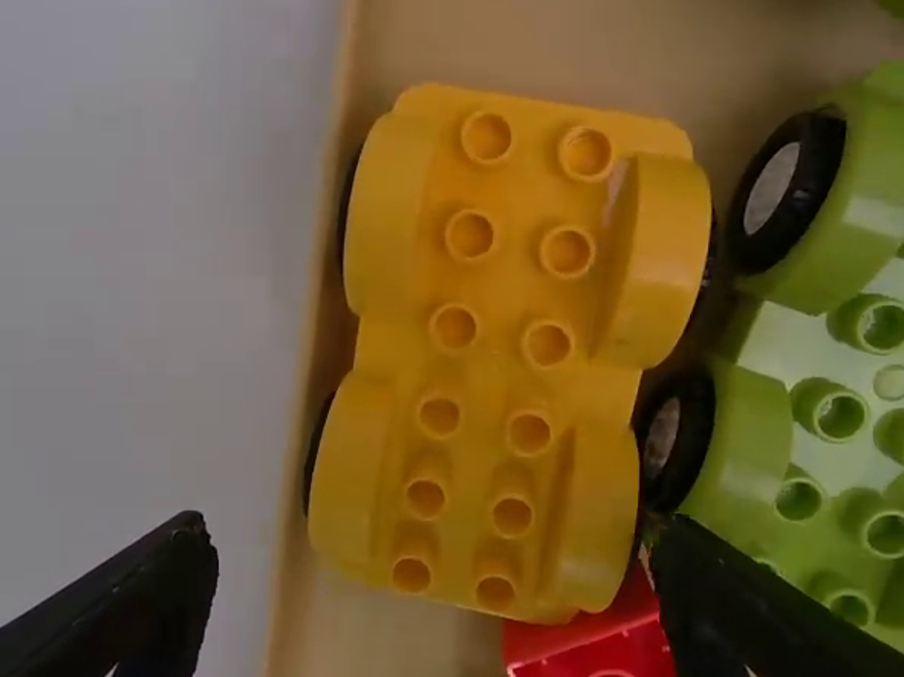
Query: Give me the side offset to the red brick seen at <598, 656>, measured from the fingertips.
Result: Right: 3.3 cm
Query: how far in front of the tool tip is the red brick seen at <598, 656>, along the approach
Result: 0.5 cm
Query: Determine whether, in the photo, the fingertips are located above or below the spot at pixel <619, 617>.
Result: Above
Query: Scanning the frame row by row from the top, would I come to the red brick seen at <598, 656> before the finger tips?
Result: No
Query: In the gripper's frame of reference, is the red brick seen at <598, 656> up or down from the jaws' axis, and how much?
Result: Down: 3.4 cm
